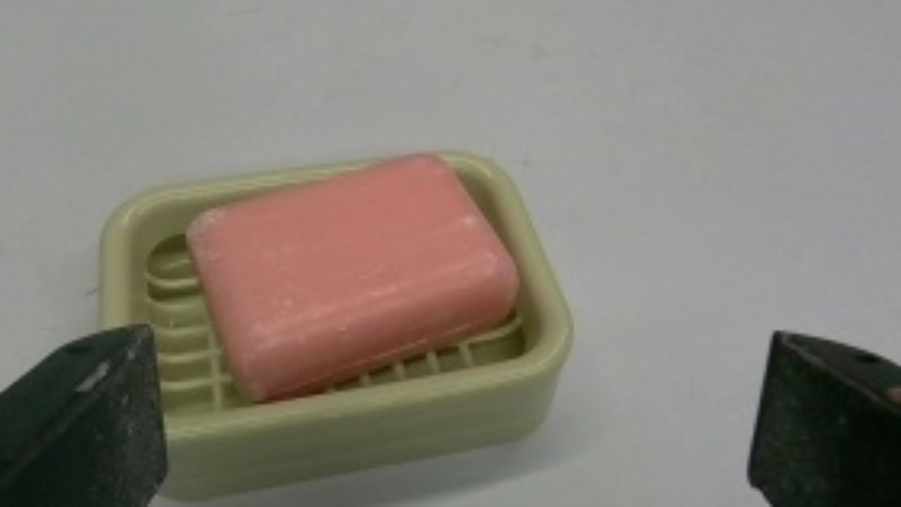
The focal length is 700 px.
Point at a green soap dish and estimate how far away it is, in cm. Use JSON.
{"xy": [456, 399], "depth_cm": 17.3}
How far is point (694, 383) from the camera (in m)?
0.211
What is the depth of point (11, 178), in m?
0.246
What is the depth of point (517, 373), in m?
0.174
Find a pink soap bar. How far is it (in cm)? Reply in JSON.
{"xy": [357, 264], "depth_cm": 17.4}
